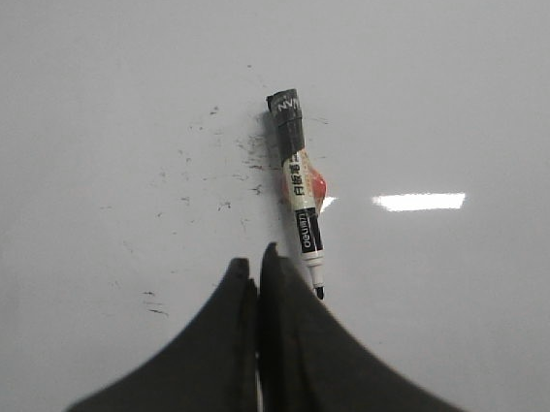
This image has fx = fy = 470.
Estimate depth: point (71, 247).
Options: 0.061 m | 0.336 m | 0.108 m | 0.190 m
0.336 m

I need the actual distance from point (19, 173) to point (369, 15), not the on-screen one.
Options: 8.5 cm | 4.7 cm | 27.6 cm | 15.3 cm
27.6 cm

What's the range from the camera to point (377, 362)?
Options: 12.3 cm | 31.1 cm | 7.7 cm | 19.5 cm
7.7 cm

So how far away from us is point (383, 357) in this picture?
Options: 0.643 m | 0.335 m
0.335 m

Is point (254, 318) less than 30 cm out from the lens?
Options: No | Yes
Yes

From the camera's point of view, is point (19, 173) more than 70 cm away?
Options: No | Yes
No

